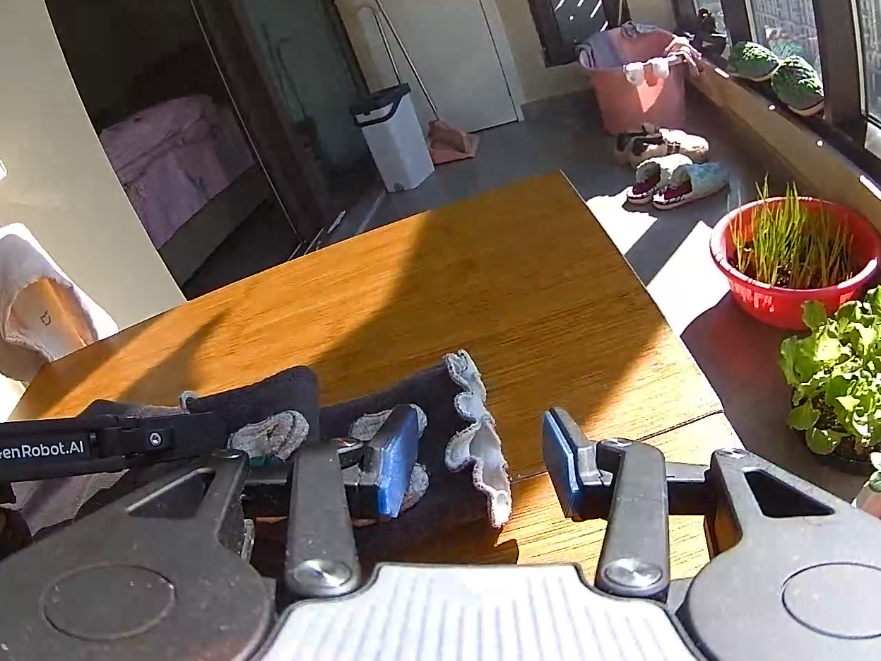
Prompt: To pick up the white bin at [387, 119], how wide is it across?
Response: 23.1cm.

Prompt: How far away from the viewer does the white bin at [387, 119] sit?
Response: 193.6cm.

